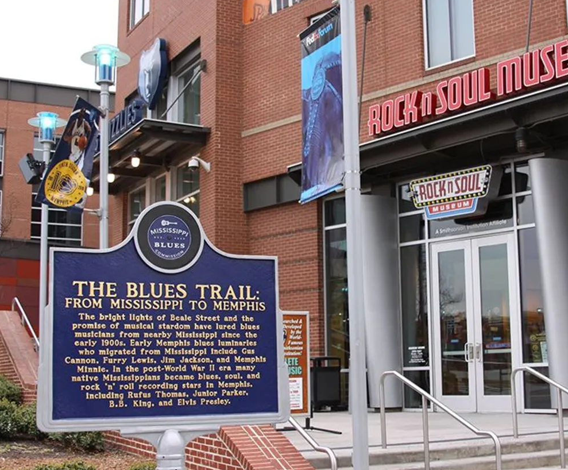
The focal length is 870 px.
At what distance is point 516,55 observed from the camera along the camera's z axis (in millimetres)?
15139

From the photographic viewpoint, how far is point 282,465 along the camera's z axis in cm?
867

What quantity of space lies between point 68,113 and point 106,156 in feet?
104

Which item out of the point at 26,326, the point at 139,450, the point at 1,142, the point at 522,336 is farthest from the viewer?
the point at 1,142

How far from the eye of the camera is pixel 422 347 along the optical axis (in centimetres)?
1653

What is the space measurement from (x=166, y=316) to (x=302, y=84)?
3.58 m

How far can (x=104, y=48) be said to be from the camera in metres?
16.5

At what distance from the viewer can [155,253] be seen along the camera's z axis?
638 cm

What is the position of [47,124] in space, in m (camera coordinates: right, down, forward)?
(-5.56, -2.60, 20.51)

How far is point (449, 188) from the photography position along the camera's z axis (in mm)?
15518

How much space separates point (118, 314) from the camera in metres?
6.12

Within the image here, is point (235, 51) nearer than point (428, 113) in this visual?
No

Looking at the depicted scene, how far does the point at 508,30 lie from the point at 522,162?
2398mm

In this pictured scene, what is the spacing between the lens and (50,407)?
577cm

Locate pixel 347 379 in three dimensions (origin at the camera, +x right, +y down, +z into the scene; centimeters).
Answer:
(129, 295, 1780)

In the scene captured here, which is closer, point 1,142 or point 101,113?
point 101,113

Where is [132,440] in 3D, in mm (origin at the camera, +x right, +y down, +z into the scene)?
(-2167, 2934, 12467)

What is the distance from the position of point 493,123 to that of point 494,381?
177 inches

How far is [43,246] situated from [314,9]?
8354mm

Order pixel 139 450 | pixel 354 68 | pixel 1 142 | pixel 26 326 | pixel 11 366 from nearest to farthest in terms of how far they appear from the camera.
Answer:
pixel 354 68 < pixel 139 450 < pixel 11 366 < pixel 26 326 < pixel 1 142

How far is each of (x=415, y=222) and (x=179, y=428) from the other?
11398 millimetres

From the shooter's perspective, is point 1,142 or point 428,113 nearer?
point 428,113

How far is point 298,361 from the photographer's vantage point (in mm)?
11587
